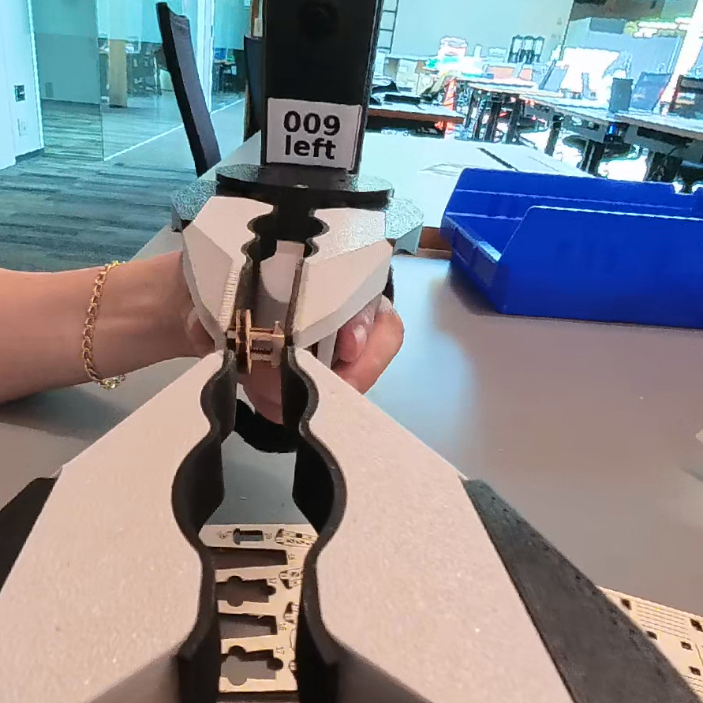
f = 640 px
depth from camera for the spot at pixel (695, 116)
The depth is 5.322 m.

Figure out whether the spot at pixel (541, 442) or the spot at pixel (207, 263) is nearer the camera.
Looks like the spot at pixel (207, 263).

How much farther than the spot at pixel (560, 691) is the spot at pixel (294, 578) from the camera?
That's about 0.197 m.

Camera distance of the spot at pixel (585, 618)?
Estimated at 0.075 m.

